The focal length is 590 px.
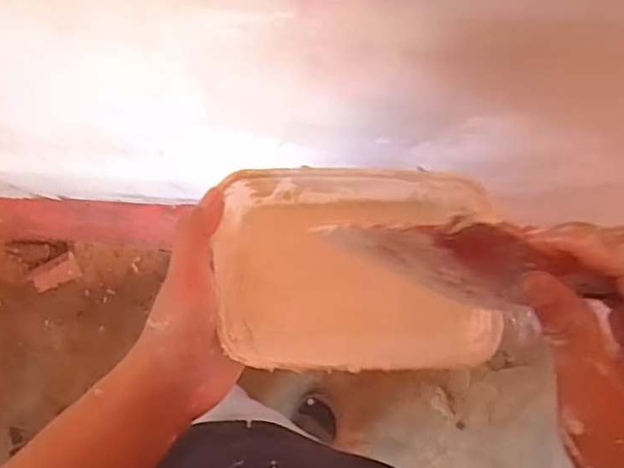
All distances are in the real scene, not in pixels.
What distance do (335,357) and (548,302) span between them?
0.454ft

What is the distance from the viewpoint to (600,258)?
0.775 feet

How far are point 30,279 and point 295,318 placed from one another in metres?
1.254

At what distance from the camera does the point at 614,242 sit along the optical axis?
23.5 centimetres

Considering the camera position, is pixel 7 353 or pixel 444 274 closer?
pixel 444 274

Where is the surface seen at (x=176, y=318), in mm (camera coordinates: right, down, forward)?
(-79, 49, 339)

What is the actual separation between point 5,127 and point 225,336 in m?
0.542

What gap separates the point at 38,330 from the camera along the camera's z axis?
1.467 meters

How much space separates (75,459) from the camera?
0.338 metres

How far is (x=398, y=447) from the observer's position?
1422 mm

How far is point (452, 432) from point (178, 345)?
119.0 centimetres

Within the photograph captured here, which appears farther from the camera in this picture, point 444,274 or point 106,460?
point 106,460

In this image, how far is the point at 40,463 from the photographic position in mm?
335

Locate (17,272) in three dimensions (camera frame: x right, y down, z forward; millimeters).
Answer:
(-734, 96, 1438)

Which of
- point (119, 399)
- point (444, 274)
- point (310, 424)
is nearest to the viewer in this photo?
point (444, 274)

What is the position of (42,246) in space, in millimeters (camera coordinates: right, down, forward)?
(-669, 31, 1438)

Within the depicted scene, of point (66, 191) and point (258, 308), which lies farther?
point (66, 191)

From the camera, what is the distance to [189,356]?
13.51 inches

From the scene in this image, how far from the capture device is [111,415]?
33.9cm

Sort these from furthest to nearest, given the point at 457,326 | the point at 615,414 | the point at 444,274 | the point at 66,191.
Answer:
the point at 66,191
the point at 457,326
the point at 444,274
the point at 615,414

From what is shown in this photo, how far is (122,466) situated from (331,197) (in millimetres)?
215

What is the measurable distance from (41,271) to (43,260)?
0.092 ft

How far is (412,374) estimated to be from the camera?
55.25 inches
